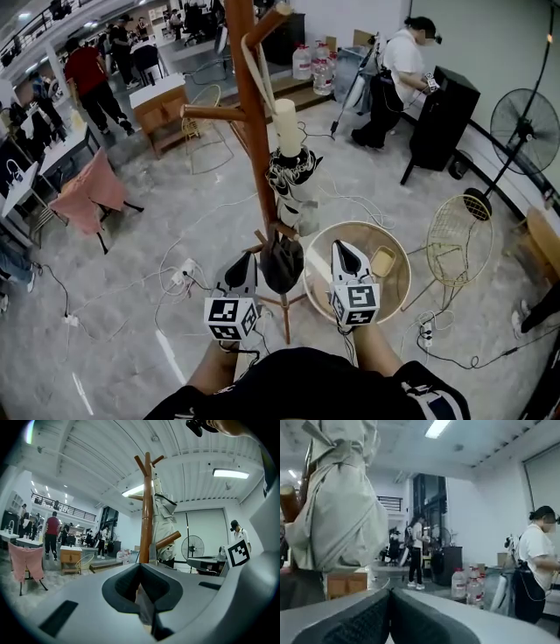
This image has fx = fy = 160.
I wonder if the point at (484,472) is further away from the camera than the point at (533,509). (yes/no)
Yes
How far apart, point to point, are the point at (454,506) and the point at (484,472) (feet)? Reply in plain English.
Roughly 4.5 feet in a straight line.
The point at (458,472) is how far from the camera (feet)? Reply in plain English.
I'd say 12.0 feet.
